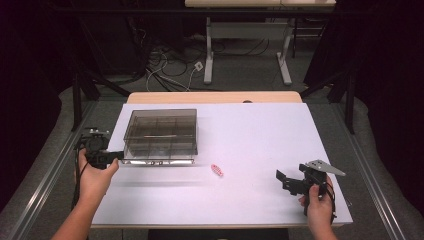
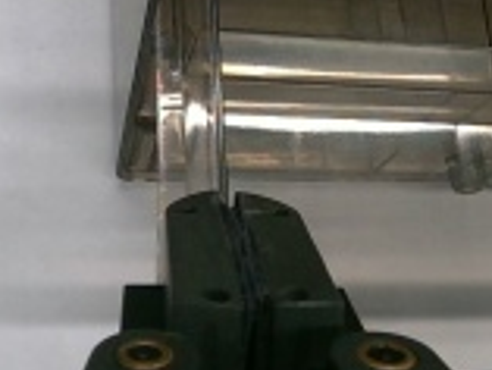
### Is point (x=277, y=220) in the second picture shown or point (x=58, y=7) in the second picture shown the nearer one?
Point (x=277, y=220) in the second picture shown.

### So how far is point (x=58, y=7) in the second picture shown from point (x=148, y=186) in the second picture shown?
6.9 centimeters.

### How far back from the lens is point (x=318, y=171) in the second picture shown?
22.2 centimeters.

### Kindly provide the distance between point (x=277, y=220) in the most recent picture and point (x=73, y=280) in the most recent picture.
10.0 centimeters.

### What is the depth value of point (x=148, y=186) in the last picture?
20.7 centimeters.

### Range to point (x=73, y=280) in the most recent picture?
19.0 centimeters.

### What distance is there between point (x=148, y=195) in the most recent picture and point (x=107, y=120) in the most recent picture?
2.8 centimeters.

